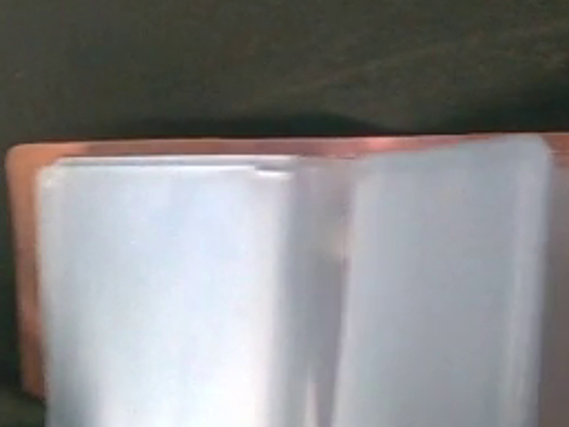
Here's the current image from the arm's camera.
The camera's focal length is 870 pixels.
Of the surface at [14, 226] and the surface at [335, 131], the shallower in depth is the surface at [335, 131].
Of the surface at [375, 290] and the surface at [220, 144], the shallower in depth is the surface at [375, 290].
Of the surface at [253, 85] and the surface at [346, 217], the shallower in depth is the surface at [346, 217].
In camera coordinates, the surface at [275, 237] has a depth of 5.2 inches.
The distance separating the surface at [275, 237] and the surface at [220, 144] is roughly 1.1 inches.
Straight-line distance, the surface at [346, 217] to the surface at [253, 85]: 1.4 inches.
